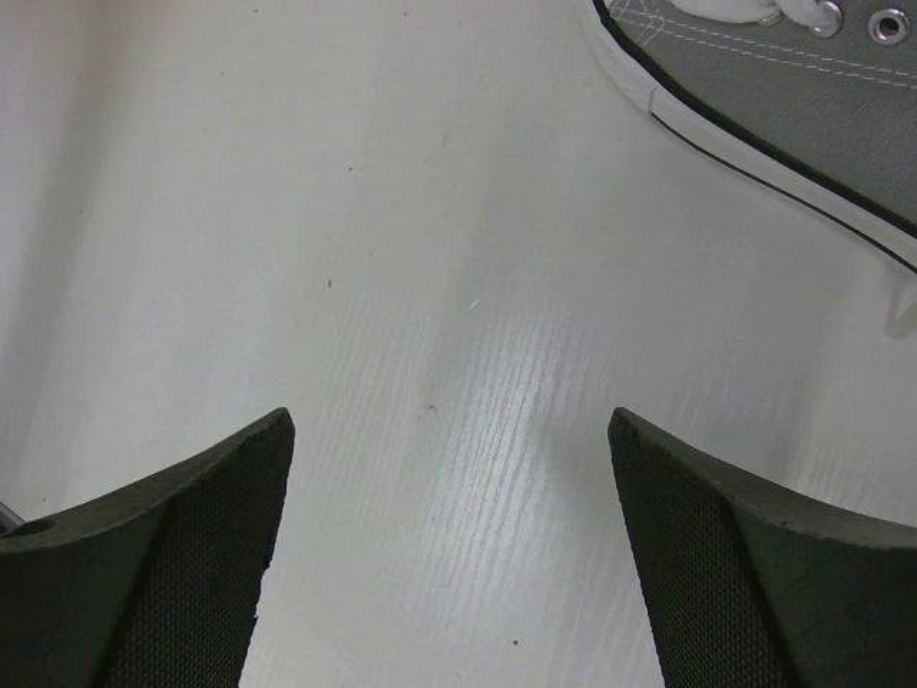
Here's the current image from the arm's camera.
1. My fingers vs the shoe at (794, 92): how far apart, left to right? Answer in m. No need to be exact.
right by 0.10 metres
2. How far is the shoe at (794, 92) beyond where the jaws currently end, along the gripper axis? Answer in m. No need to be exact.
0.08 metres
